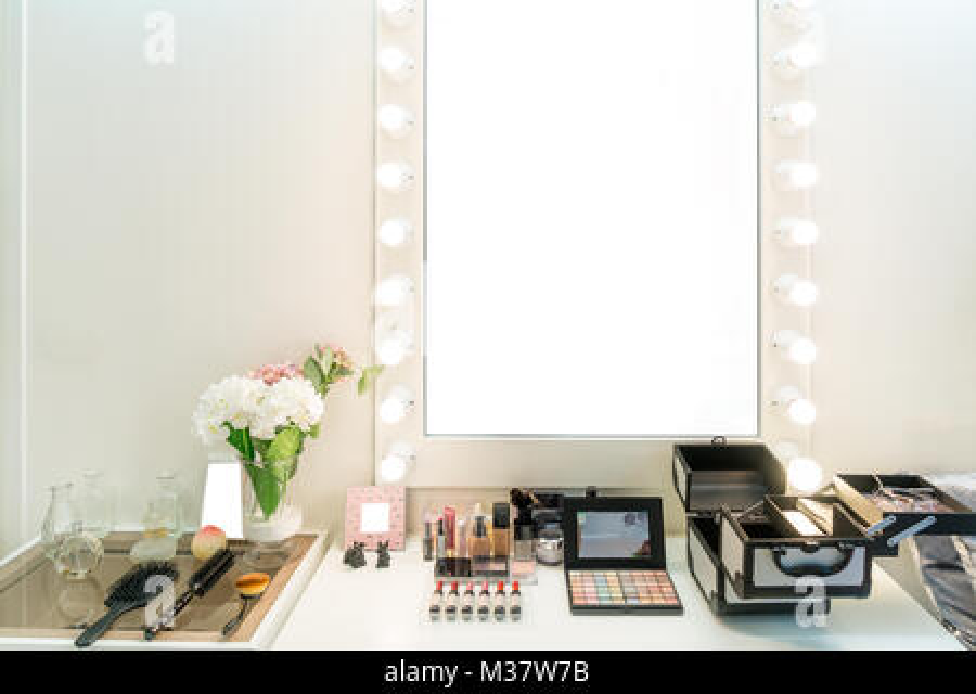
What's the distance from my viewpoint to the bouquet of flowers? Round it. About 1.1 metres
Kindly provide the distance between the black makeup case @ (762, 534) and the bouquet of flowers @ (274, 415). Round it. About 0.8 metres
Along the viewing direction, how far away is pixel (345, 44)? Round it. About 1.2 metres
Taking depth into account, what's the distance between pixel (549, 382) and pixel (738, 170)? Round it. About 0.5 metres
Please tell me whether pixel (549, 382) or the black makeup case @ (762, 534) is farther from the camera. Pixel (549, 382)
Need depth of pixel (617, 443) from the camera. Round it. About 1.2 metres
